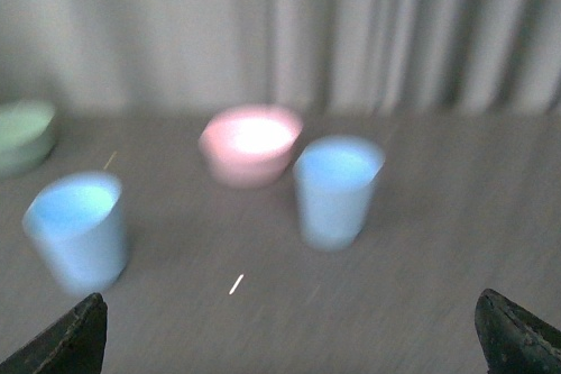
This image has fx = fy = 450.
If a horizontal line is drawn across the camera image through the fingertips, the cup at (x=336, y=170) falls above it.
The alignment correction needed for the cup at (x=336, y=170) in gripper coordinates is 7 cm right and 12 cm down.
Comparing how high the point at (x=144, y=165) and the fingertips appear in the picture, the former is higher.
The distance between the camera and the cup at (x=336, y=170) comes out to 44 cm.
